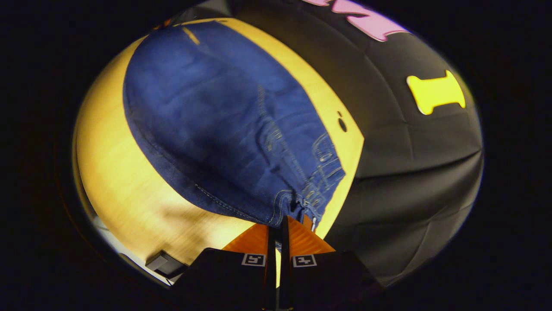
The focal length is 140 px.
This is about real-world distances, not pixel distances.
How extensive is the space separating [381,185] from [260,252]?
65.5 cm

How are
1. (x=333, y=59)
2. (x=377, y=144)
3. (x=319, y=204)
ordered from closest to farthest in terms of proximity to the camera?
1. (x=319, y=204)
2. (x=333, y=59)
3. (x=377, y=144)

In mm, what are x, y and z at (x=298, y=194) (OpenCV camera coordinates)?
(32, 60, 198)

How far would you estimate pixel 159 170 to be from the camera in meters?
0.111

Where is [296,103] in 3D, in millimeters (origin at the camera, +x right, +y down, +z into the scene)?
(44, -136, 274)

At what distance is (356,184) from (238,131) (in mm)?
647

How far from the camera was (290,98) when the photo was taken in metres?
0.265

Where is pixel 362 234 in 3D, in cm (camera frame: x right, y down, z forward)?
(37.4, 37.3, 43.2)

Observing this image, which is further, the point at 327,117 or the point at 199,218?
the point at 327,117

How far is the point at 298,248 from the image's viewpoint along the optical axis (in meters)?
0.074

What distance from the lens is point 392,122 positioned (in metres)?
0.360

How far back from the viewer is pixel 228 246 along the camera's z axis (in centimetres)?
7.3

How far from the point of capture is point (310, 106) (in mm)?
300

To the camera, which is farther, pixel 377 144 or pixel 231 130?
pixel 377 144

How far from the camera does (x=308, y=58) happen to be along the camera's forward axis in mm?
387

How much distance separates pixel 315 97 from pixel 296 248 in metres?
0.408

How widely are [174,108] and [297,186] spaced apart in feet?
0.710

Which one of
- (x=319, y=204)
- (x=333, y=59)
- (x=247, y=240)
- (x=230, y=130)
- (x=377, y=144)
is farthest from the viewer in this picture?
(x=377, y=144)

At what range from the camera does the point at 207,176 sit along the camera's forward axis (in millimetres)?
137

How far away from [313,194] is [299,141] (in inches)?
4.28

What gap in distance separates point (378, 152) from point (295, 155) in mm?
489

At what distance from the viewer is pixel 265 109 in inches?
8.50

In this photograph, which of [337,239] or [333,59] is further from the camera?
[337,239]
